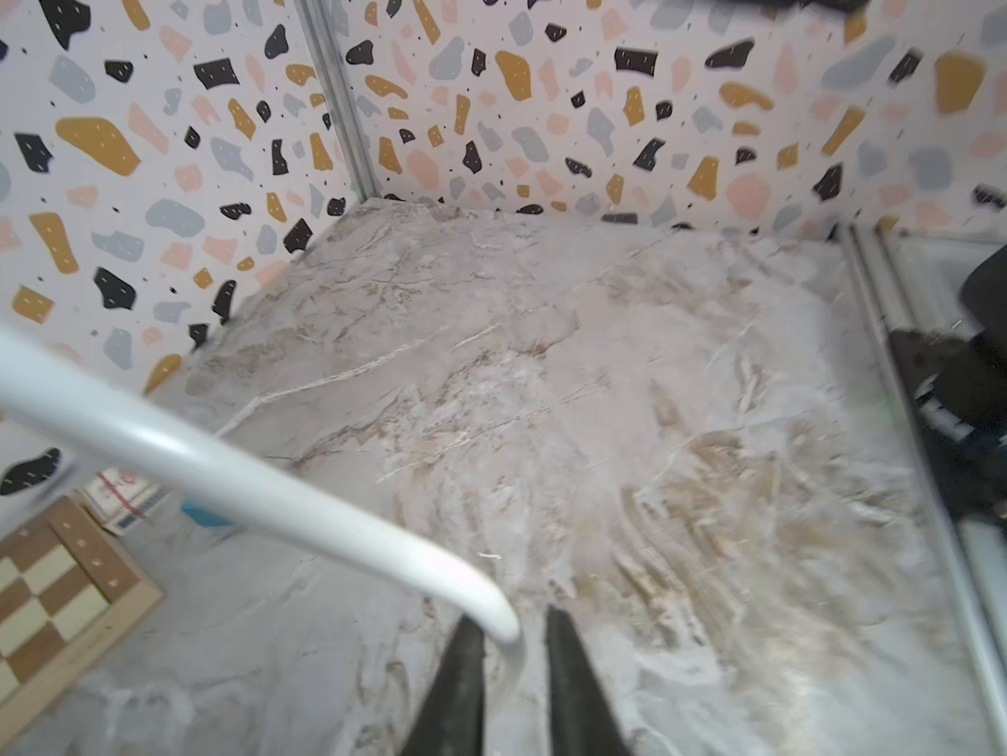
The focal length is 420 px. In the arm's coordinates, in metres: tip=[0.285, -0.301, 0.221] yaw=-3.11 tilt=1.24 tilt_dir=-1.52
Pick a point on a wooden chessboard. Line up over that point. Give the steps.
Wooden chessboard: pixel (28, 615)
Going straight down, the gripper lands at: (518, 633)
Offset right in the picture ≈ -0.336 m
Offset up in the picture ≈ 0.068 m
Picture right, in the arm's axes = (cos(yaw), sin(yaw)) = (cos(-3.11), sin(-3.11)) = (-1.000, -0.032)
Picture up, in the arm's axes = (-sin(yaw), cos(yaw)) = (0.032, -1.000)
Move = offset right × picture right + offset up × picture up = -0.336 × (-1.000, -0.032) + 0.068 × (0.032, -1.000) = (0.338, -0.057) m
Goal = tip + move = (0.285, -0.301) + (0.338, -0.057) = (0.623, -0.358) m
Length of the move = √(0.338² + (-0.057)²) = 0.343 m
Lined up before the move (within 0.02 m)? 0.343 ≥ 0.02, so no
